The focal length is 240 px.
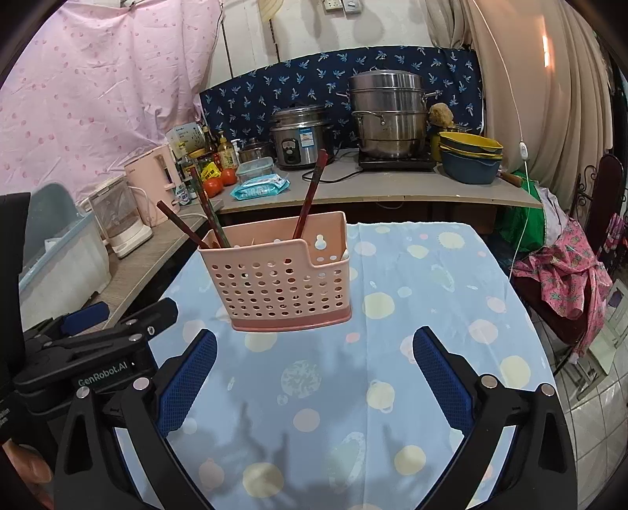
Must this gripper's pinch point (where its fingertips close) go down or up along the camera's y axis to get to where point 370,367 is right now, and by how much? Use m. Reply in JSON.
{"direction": "down", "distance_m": 0.092}

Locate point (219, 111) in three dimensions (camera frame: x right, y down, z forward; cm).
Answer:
(-52.1, -83.4, 106.3)

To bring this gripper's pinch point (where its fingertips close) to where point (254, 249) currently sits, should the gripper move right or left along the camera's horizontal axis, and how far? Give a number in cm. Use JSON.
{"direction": "left", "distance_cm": 6.9}

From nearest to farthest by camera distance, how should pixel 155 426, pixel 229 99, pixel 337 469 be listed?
pixel 155 426
pixel 337 469
pixel 229 99

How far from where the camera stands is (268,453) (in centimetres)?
20.4

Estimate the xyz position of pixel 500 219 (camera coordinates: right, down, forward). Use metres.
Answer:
(0.695, -0.168, 0.711)

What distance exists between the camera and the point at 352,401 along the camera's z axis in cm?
24.6

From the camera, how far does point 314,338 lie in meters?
0.326

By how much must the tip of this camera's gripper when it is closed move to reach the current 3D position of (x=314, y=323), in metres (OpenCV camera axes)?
(-0.003, 0.050, 0.214)

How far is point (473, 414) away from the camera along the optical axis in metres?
0.050

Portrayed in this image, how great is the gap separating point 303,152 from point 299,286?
735 millimetres

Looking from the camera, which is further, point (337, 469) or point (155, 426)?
point (337, 469)

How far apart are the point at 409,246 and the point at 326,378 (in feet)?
1.037

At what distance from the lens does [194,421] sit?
236 mm

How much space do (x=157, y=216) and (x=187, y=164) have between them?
38.4 cm

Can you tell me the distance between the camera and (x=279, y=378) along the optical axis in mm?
283

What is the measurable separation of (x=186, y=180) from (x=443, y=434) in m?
1.096

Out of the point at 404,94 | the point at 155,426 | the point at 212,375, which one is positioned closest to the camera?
the point at 155,426

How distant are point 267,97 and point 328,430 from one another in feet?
4.258

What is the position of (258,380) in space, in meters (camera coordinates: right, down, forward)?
(-0.073, 0.150, 0.283)

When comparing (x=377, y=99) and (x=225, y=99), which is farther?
(x=225, y=99)

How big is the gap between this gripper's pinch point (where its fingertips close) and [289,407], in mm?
182

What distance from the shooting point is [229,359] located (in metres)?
0.312

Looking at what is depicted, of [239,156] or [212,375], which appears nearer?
[212,375]

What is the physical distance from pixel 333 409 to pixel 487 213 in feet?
2.626

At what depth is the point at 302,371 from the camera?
0.287m

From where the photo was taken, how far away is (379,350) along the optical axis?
29.5 cm
